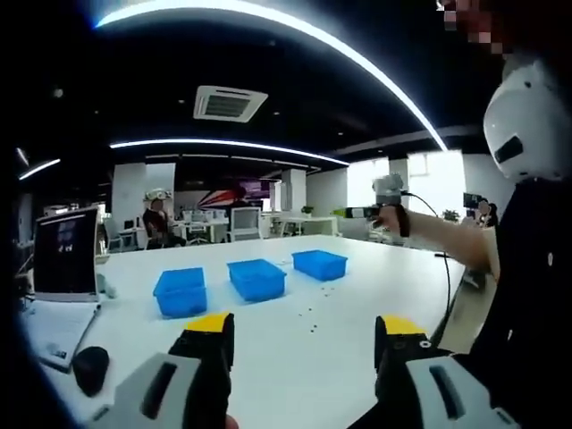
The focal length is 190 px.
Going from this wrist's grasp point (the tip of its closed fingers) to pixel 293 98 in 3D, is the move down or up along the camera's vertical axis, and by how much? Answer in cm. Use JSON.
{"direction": "up", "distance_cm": 199.1}

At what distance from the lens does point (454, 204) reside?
323.7 cm

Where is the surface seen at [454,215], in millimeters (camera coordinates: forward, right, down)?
(2382, 2629, -271)

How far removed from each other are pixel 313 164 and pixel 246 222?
3310 millimetres

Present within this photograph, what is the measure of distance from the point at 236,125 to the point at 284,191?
8.513ft

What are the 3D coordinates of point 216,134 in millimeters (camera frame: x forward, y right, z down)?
(3061, -1601, -1893)

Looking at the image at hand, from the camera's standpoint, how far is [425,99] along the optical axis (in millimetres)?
1811

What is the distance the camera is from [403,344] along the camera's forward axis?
2.72 inches

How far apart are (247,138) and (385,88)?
281.4cm

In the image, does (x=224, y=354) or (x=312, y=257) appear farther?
(x=312, y=257)

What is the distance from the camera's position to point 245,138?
348.4cm

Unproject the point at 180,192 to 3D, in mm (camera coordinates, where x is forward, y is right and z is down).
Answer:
(4075, -3058, -1009)

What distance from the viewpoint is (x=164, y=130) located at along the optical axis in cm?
236.3

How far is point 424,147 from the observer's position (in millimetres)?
3578

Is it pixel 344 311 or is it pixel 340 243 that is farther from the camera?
pixel 340 243

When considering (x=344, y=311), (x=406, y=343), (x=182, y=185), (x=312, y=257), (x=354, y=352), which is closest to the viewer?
(x=406, y=343)

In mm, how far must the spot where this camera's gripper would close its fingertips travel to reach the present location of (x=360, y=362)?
182

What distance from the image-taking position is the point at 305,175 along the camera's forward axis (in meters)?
5.379

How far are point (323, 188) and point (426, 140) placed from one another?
3209 millimetres

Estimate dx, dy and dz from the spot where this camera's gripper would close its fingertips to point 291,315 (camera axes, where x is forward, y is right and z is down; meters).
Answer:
(0.223, -0.012, 0.116)

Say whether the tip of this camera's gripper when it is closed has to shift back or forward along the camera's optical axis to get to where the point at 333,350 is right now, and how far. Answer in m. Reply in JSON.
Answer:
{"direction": "forward", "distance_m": 0.116}

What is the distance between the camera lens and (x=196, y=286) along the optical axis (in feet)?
1.461

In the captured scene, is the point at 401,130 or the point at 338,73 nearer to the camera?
the point at 338,73

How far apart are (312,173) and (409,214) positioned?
5520mm

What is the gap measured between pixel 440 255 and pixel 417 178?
13.981ft

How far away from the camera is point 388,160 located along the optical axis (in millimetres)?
4473

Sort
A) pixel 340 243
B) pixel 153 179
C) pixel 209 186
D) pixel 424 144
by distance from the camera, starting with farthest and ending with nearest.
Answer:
pixel 209 186 → pixel 424 144 → pixel 153 179 → pixel 340 243
